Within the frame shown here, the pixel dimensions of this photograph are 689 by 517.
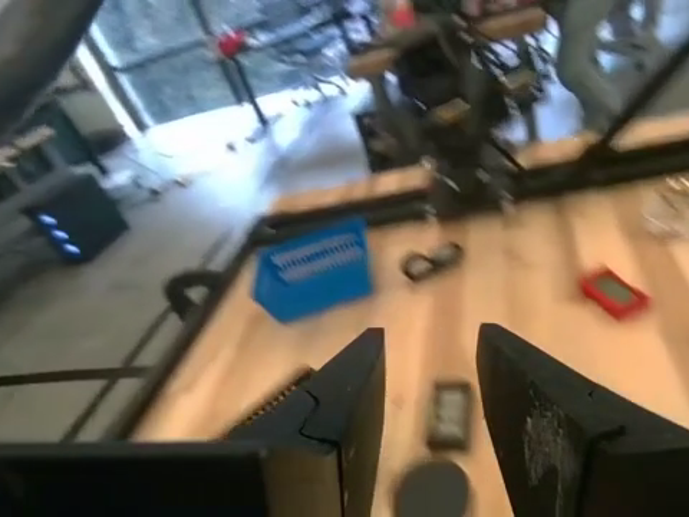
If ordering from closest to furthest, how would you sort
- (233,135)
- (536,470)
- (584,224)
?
(536,470) → (584,224) → (233,135)

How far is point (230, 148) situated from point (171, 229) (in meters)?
1.480

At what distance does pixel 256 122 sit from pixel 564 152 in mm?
4664

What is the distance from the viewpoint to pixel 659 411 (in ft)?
1.080

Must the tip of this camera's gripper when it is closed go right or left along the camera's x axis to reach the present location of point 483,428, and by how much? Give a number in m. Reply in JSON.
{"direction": "right", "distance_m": 0.094}

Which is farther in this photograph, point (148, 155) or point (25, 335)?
point (148, 155)

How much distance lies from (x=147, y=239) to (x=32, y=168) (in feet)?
3.257

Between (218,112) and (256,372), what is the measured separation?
5060 millimetres

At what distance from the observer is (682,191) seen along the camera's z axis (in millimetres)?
471

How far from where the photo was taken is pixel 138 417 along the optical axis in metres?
0.546

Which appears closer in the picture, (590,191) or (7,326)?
(590,191)

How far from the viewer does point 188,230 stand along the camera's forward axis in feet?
10.982

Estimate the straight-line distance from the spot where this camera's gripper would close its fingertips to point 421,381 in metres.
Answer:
0.353

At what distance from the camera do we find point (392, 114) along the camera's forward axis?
466mm

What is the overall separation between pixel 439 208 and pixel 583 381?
1.981ft

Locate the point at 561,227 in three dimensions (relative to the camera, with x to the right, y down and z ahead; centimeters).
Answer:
(27.1, -3.9, 55.4)

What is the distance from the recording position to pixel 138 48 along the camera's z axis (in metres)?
4.929

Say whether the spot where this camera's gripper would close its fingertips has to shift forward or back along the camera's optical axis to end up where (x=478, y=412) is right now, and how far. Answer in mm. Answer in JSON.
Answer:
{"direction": "forward", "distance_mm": 282}

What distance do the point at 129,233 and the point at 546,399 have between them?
3981mm

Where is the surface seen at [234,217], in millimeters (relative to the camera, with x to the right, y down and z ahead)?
(-735, -277, 3256)

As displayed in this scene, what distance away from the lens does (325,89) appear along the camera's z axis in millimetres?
4878

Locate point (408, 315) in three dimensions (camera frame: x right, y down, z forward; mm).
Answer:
(74, 65, 527)

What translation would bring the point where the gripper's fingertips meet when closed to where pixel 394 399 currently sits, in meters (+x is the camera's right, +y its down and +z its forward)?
(0.026, 0.114, 0.328)

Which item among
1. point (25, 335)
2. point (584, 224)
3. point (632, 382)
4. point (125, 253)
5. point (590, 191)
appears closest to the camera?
point (632, 382)

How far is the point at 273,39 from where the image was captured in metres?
4.645

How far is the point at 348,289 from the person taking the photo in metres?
0.568

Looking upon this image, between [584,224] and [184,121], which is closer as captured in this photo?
[584,224]
